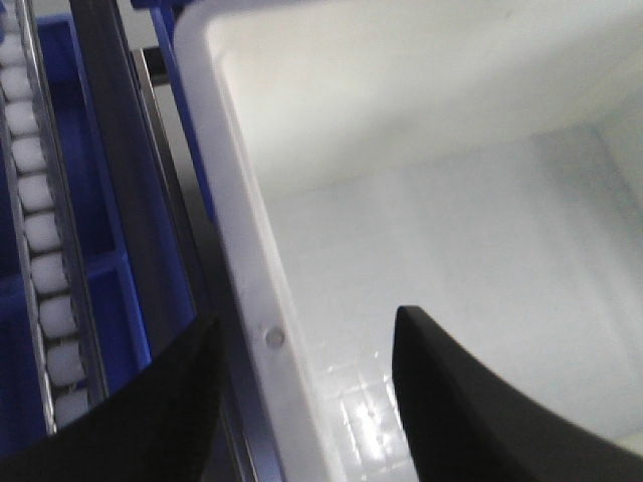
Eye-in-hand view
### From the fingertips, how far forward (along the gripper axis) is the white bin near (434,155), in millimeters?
Approximately 318 mm.

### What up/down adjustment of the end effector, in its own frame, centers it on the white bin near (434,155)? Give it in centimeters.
Down: 3.6 cm.

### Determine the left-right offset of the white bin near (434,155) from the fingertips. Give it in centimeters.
Right: 11.4 cm.

